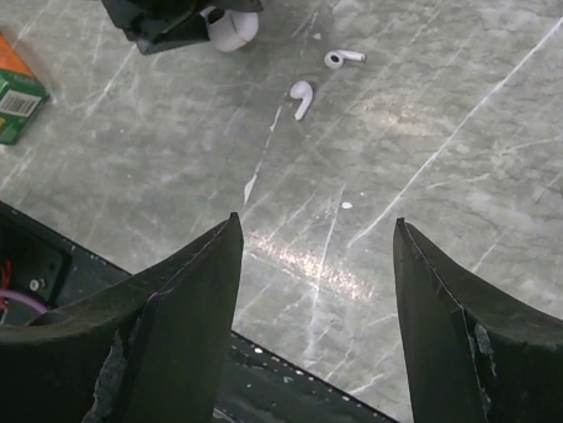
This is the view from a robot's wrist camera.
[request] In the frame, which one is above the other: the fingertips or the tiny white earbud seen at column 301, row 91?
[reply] The tiny white earbud seen at column 301, row 91 appears above the fingertips in the frame.
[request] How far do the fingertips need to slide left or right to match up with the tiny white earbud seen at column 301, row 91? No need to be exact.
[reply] Close to 2 centimetres to the left.
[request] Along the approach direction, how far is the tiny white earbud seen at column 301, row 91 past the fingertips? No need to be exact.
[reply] About 22 centimetres along the axis.
